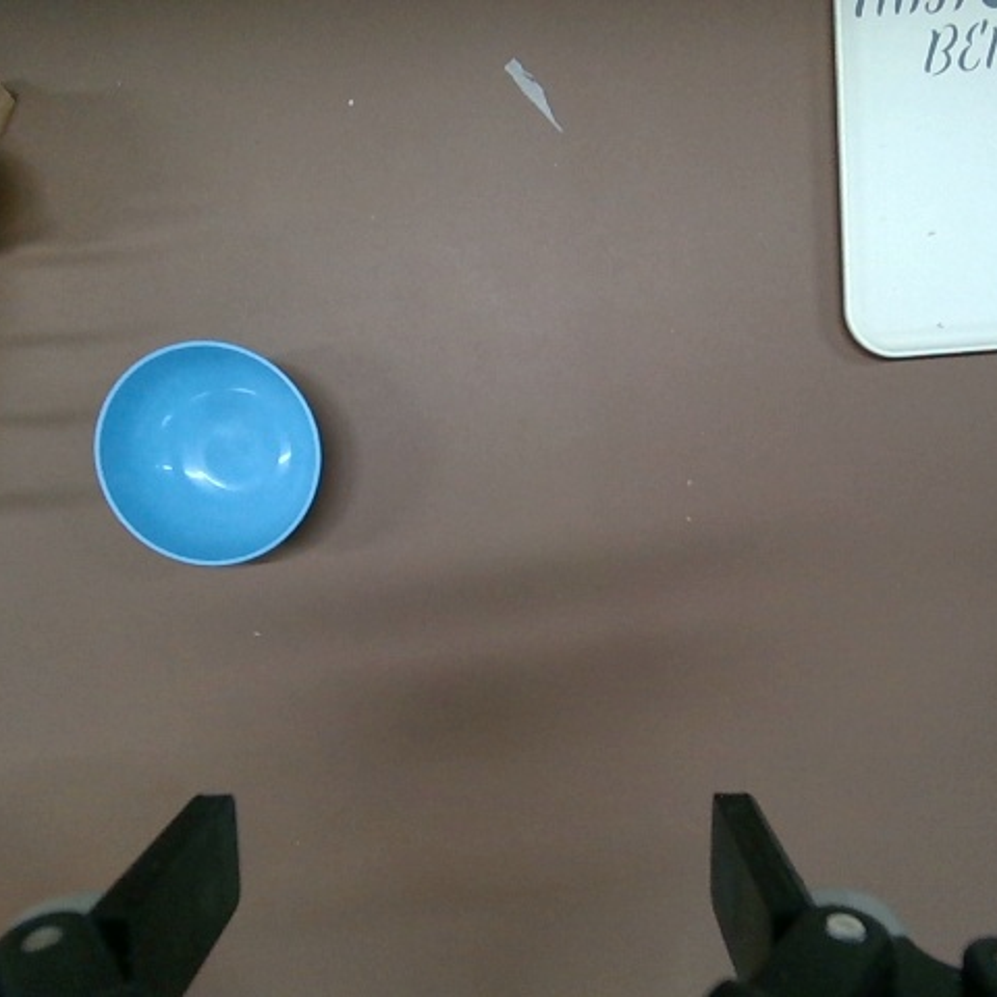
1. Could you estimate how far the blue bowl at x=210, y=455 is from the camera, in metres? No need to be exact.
0.52 metres.
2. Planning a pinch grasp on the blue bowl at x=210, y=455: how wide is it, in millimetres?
129 millimetres.
